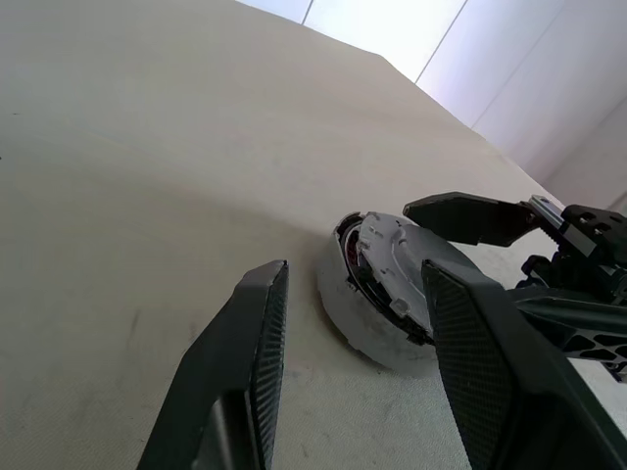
[request] How far does the short round puck @ x=386, y=283 lie from the point of view of this shot? A rough figure will do. Spell it out.
[reply] Seventeen centimetres
[request] How far does the spot at x=525, y=331 lie from the point of view of this shot? A rough figure will do. Spell it out.
[reply] Seven centimetres
[request] How far does the spot at x=387, y=252 lie from the point of view of this shot? A rough figure will do. Spell it out.
[reply] Nineteen centimetres
[request] How far does the spot at x=563, y=299 lie from the point of view of this shot? A rough figure will do. Spell it out.
[reply] Fifteen centimetres
